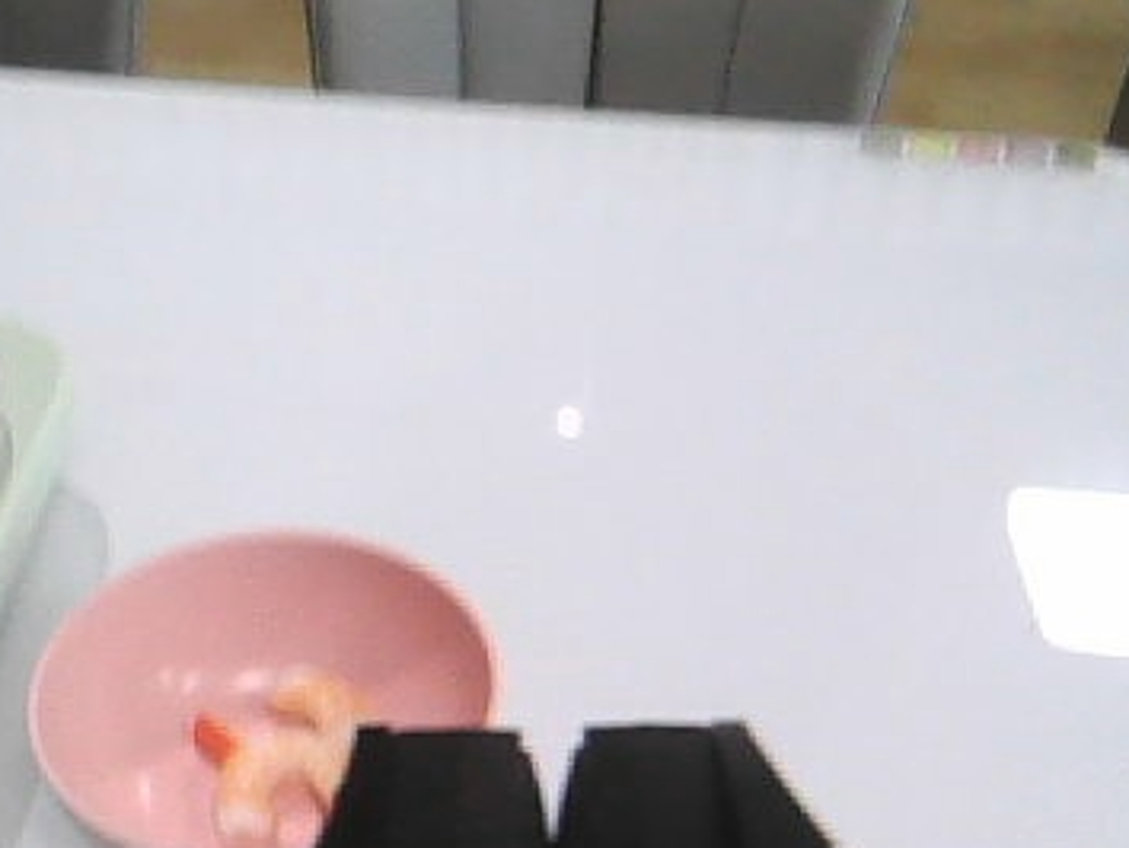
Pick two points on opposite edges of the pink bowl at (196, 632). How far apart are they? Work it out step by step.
Physical size ≈ 12.5 cm
Edge pixels: (78, 816), (415, 564)
Size in the image = √((415 - 78)² + (816 - 564)²) = 421 px
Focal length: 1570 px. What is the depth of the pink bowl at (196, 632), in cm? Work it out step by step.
Depth = focal length × physical size / size in the image = 1570 × 12.5 / 421 = 46.6 cm
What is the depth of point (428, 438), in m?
0.65
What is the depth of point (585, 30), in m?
1.37
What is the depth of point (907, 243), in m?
0.82
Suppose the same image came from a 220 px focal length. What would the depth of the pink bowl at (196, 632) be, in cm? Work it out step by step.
Depth = focal length × physical size / size in the image = 220 × 12.5 / 421 = 6.5 cm
